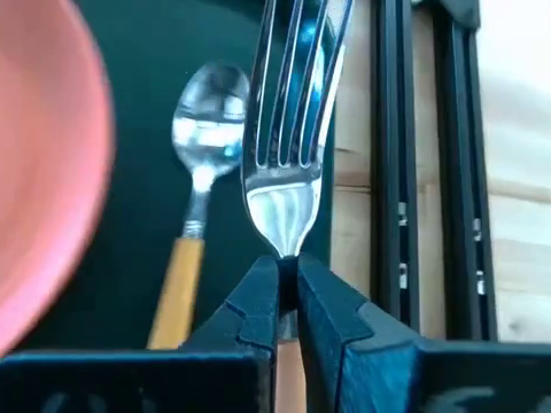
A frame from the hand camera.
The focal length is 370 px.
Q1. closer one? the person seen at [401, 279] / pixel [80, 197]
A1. This photo doesn't show any person.

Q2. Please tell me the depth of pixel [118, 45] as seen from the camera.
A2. 8.1 inches

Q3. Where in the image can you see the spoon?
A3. [200, 137]

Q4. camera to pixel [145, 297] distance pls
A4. 7.2 inches

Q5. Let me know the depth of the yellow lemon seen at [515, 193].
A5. There isn't a yellow lemon in this view.

